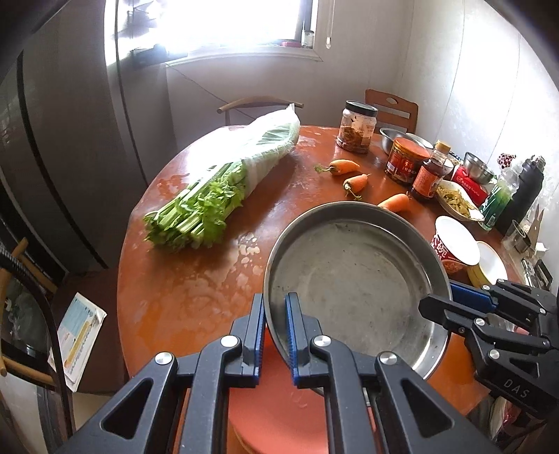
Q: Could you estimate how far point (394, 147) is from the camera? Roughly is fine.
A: Approximately 42 cm.
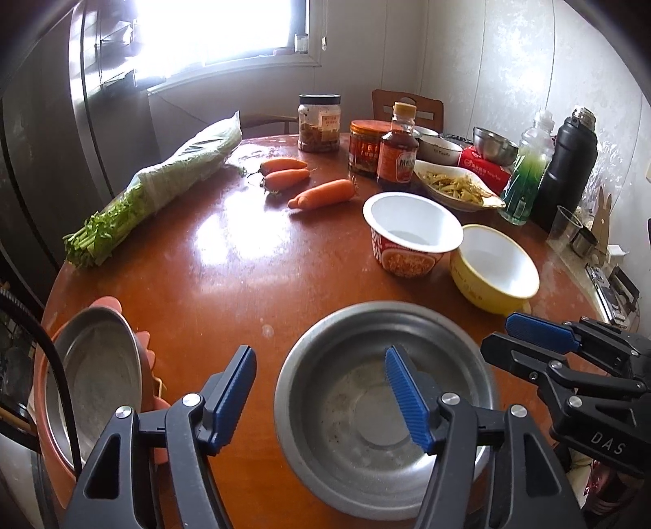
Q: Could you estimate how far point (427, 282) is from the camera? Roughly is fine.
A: Approximately 25 cm.
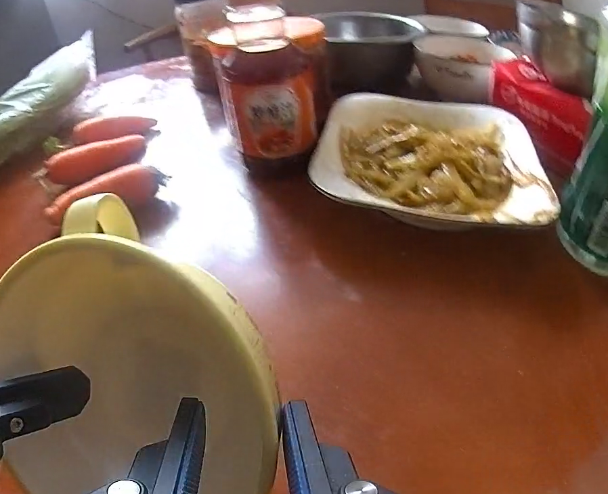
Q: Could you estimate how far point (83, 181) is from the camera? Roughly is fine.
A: Approximately 35 cm.
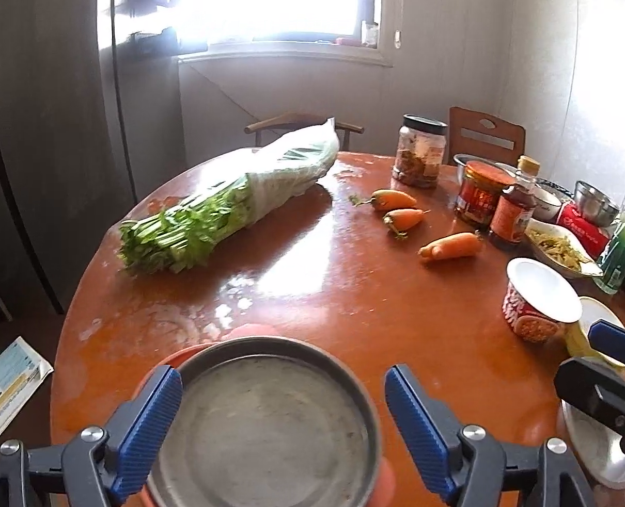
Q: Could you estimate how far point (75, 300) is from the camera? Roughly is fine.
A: Approximately 28 cm.
